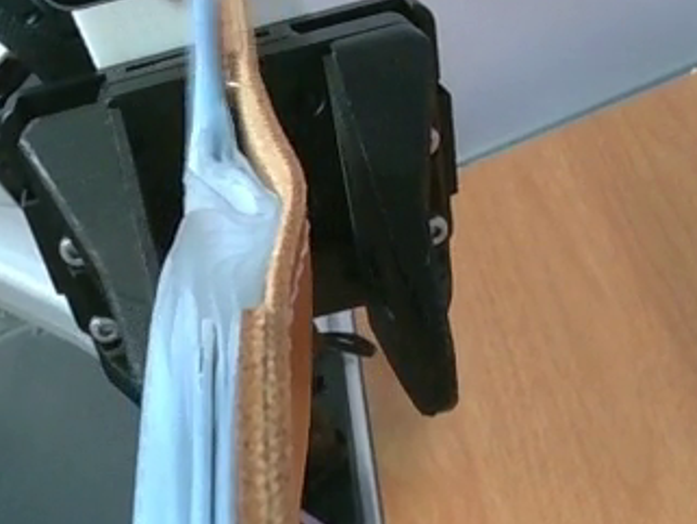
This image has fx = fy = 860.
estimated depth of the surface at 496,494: 48 centimetres
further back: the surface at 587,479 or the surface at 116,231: the surface at 587,479
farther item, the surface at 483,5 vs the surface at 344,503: the surface at 483,5
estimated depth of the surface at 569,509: 45 centimetres
